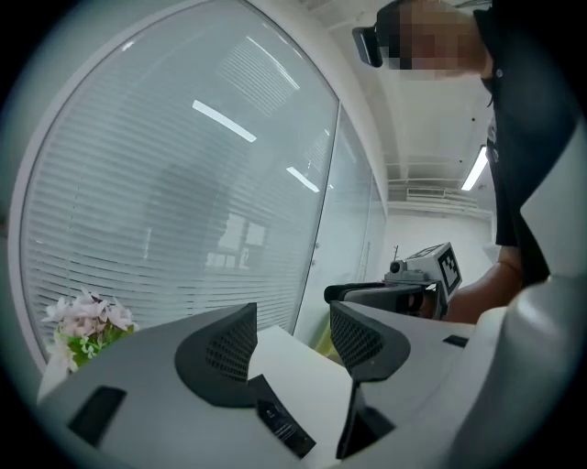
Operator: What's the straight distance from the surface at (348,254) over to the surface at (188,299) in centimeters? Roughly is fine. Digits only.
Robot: 115
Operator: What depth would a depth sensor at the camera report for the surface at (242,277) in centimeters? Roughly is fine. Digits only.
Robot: 47
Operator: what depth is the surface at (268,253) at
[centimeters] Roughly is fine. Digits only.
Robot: 54
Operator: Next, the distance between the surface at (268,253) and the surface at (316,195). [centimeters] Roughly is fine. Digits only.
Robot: 41
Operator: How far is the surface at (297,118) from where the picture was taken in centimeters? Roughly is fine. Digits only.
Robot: 57
